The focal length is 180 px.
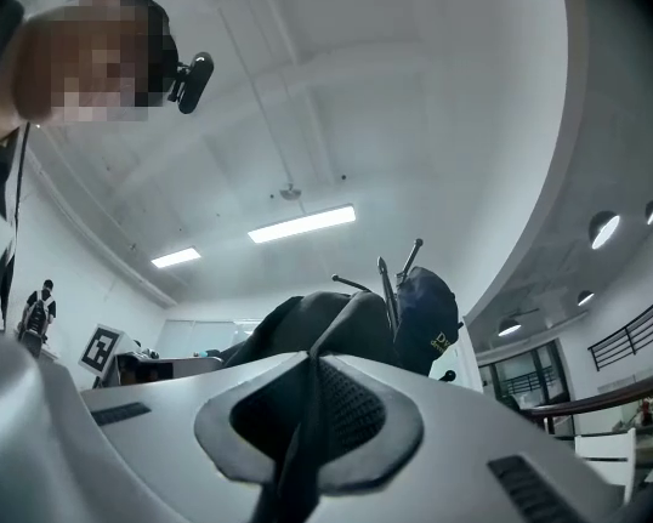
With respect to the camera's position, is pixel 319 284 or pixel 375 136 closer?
pixel 375 136

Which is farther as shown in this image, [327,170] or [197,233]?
[197,233]

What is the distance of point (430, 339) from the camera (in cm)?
27.7

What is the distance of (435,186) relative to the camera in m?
2.25

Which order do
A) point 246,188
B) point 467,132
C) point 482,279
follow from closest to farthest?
point 467,132 < point 482,279 < point 246,188

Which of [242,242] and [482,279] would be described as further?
[242,242]

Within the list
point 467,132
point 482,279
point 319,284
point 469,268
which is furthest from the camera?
point 319,284

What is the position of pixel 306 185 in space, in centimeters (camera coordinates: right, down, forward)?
(-27.3, -106.8, 244.1)

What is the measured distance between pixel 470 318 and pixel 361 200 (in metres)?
2.19

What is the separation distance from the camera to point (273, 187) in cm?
246.2

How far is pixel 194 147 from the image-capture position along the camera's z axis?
1922mm

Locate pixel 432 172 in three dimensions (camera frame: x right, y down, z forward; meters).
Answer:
(1.443, -1.202, 2.177)

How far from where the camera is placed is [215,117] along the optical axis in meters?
1.68

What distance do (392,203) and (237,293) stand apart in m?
3.09

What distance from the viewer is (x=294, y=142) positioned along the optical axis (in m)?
2.01

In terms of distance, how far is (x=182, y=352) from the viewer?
2552 mm

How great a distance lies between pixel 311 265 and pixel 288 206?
1016mm

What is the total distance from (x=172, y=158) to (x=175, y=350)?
10.815 feet

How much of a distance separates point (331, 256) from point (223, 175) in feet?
6.82

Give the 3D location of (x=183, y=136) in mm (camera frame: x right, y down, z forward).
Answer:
(-1878, -1693, 1779)

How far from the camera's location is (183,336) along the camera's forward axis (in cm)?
278.2

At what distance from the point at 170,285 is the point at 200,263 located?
1.11 meters

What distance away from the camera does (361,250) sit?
9.655ft
